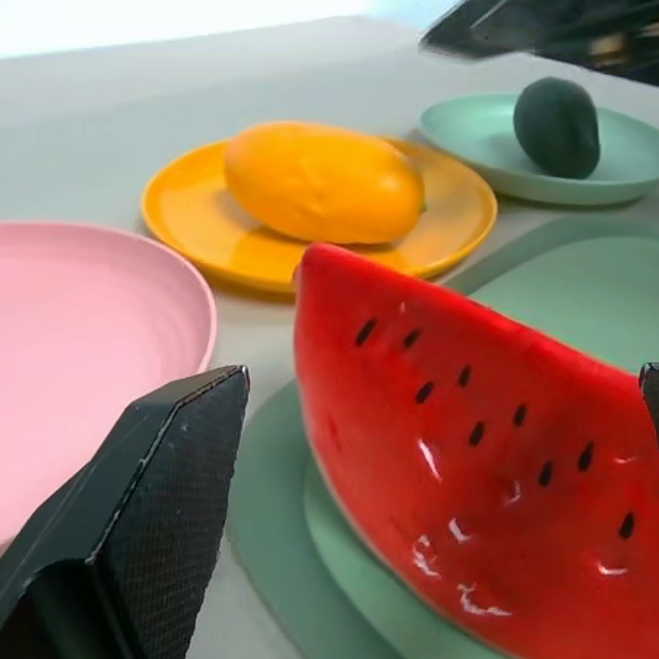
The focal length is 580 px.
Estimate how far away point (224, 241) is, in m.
0.299
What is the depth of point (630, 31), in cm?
22.3
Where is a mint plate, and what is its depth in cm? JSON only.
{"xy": [630, 165], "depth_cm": 42.0}
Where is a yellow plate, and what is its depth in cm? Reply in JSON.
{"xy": [189, 222], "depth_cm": 31.0}
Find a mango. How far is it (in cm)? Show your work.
Location: (320, 183)
Endpoints: (223, 174), (424, 193)
Size in the image = √((424 - 223)² + (193 - 174)²) = 202 px
True size ≈ 10.4 cm
Depth = focal length × true size / size in the image = 580 × 10.4 / 202 = 29.9 cm
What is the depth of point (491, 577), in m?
0.135
